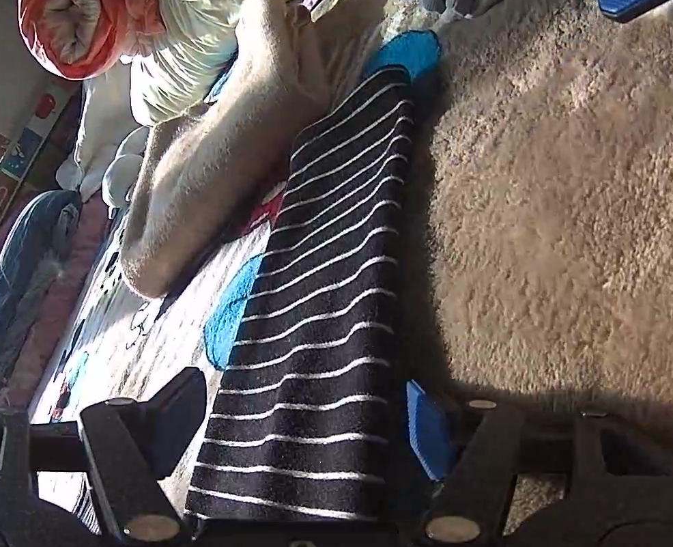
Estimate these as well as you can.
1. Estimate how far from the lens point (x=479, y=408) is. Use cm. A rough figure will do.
10
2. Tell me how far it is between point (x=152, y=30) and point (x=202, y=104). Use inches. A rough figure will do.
11
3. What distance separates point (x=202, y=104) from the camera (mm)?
510
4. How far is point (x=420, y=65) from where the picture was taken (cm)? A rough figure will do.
23
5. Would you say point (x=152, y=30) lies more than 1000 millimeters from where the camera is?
Nope
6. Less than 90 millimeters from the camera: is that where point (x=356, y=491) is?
Nope
